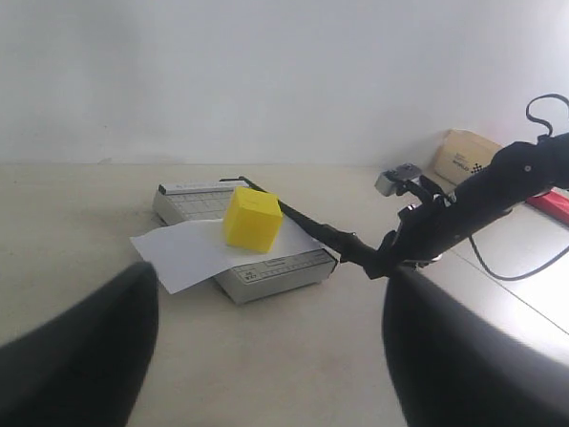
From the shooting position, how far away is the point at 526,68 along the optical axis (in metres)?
1.523

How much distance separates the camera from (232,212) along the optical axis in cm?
60.6

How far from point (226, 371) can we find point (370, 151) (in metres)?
0.880

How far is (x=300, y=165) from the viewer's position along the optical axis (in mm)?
1075

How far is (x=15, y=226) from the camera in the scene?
55.0 centimetres

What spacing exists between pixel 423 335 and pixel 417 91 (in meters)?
1.207

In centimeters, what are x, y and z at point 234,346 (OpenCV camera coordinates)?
(-5.5, 14.6, 51.5)

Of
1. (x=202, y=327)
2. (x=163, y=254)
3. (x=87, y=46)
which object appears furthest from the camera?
(x=87, y=46)

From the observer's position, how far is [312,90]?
960mm

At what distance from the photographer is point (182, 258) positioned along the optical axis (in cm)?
56.8

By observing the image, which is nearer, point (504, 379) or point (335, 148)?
point (504, 379)

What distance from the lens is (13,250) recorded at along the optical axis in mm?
516

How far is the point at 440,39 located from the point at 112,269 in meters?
0.967

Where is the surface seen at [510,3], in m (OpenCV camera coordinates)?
(0.597, -0.556, 1.216)

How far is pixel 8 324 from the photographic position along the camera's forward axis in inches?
17.11

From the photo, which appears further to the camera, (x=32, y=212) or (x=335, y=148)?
(x=335, y=148)

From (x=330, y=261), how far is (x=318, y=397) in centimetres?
21.7

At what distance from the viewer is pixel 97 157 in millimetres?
743

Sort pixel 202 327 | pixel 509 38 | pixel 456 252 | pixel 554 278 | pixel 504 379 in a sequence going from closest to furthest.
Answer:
pixel 504 379, pixel 202 327, pixel 456 252, pixel 554 278, pixel 509 38

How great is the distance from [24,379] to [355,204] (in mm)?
950

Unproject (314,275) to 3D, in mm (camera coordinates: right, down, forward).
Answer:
(43, 88, 660)

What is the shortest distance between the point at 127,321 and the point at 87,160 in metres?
0.707

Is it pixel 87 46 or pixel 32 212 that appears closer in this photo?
pixel 32 212
